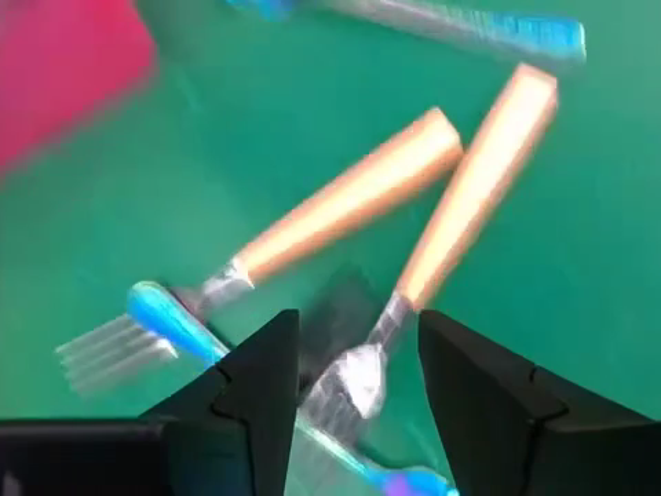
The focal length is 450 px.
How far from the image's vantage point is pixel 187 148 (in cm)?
22.7

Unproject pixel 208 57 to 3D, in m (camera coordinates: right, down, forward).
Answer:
(-0.065, -0.101, 0.235)

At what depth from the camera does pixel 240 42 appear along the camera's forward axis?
23.4 cm

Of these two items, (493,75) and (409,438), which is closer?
(409,438)

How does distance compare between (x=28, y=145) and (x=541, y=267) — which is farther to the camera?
(x=28, y=145)

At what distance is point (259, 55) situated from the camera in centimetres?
23.1

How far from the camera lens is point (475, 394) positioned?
0.249 feet

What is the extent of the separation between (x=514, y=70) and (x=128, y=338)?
0.222 metres

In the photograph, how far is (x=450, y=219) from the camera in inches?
7.32

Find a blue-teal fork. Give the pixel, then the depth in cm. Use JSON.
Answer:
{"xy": [165, 320], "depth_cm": 20.7}

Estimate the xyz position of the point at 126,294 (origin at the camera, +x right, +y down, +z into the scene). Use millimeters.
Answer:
(-101, 23, 217)

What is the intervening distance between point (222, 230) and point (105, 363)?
86 millimetres

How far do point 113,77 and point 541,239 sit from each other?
0.226m

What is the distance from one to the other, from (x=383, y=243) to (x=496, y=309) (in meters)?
0.056

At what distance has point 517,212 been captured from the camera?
0.196 m

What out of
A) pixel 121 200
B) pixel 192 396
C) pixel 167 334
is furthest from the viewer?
pixel 121 200

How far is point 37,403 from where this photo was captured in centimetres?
21.4

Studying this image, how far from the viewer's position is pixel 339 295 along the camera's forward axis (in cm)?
20.0
